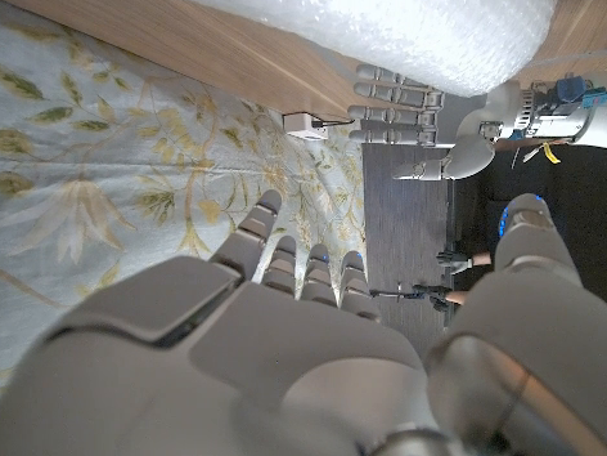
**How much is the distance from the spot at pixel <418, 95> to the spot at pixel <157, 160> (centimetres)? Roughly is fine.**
approx. 40 centimetres

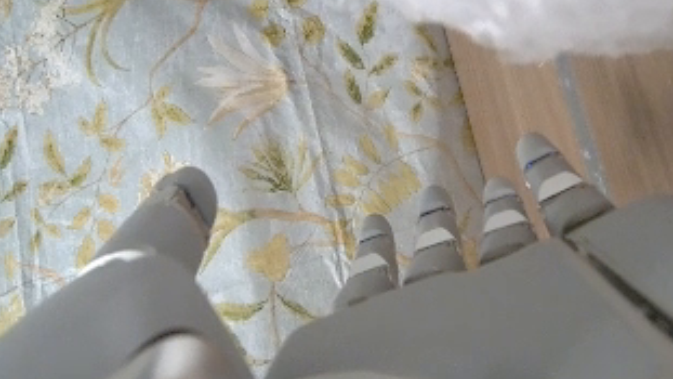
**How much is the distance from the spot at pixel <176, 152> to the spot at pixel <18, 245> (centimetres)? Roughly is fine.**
approx. 20 centimetres

